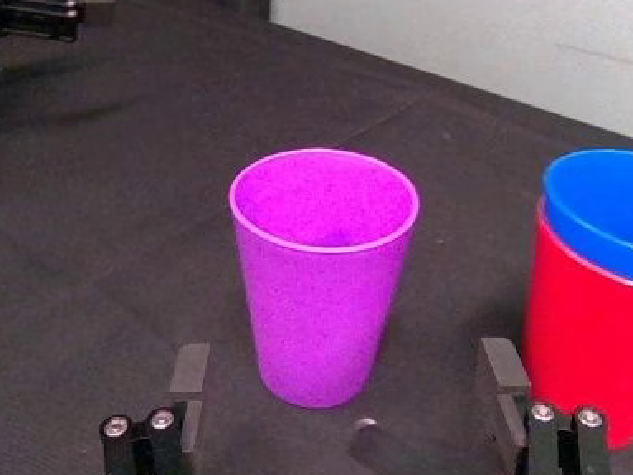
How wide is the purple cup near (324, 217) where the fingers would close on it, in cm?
5.3 centimetres
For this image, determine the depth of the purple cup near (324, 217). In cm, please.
25.8 centimetres
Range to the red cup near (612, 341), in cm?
20.0 centimetres
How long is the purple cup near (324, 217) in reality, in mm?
93 millimetres
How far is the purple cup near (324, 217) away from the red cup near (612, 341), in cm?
11.0 centimetres
